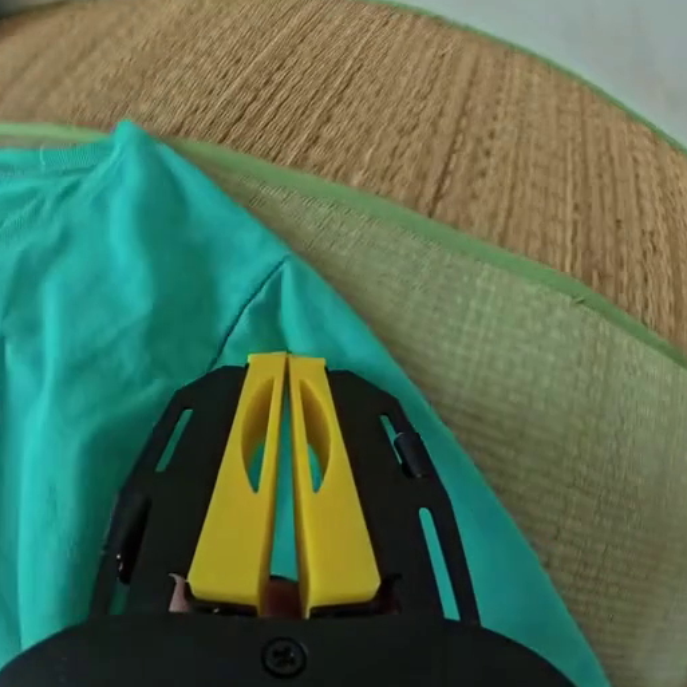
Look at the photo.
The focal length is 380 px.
[INFO] the spot at pixel (216, 328) compared to the spot at pixel (177, 568), nearer: the spot at pixel (177, 568)
[INFO] the spot at pixel (359, 525) vs the spot at pixel (200, 135) nearer camera: the spot at pixel (359, 525)
[INFO] distance camera to the spot at pixel (327, 311): 19.9 cm
[INFO] the spot at pixel (206, 59) camera distance: 27.9 cm
